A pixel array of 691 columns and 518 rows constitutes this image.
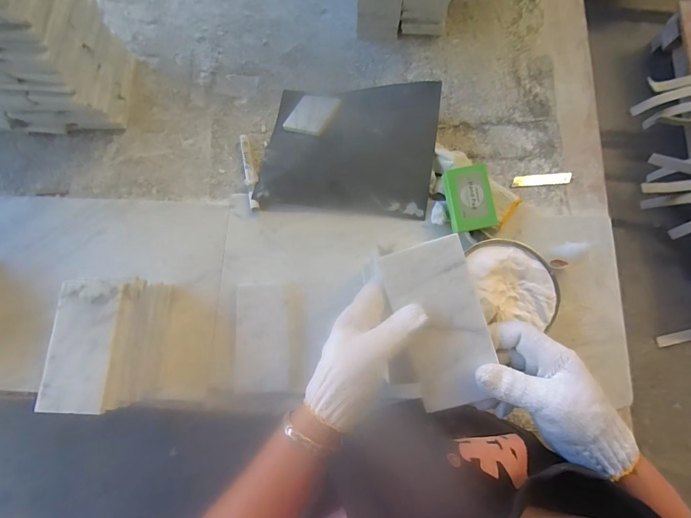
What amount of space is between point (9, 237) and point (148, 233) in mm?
208

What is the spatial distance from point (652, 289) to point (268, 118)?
1.774 meters

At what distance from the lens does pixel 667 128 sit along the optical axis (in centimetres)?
136.2

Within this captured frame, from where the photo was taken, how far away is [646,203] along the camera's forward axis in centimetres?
143.1

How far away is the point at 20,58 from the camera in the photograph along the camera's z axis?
1.523 feet

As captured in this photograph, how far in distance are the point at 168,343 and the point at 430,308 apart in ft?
1.282

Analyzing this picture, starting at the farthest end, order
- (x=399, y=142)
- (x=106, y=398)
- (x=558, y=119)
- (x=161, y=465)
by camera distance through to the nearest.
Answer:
(x=161, y=465) > (x=558, y=119) > (x=399, y=142) > (x=106, y=398)

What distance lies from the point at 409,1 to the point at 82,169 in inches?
24.30

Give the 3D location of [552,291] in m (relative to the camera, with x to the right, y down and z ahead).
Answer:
(0.291, 0.045, 0.483)

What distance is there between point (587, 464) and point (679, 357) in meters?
1.540

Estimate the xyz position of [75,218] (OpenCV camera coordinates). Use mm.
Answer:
(-436, -66, 557)

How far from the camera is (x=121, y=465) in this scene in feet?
4.010

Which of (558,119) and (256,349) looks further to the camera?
(558,119)

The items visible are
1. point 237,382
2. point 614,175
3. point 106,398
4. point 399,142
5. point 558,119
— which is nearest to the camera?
point 106,398

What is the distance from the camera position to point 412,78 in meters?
0.612

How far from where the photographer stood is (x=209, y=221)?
55.7cm

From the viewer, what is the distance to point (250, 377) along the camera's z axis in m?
0.483

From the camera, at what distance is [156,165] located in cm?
59.1

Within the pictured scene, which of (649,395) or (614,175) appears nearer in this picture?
(649,395)

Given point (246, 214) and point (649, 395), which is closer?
point (246, 214)

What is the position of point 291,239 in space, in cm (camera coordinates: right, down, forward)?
(-8.6, -3.1, 54.6)

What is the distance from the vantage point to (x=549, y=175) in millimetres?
569

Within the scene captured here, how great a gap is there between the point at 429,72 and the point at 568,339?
50.0cm
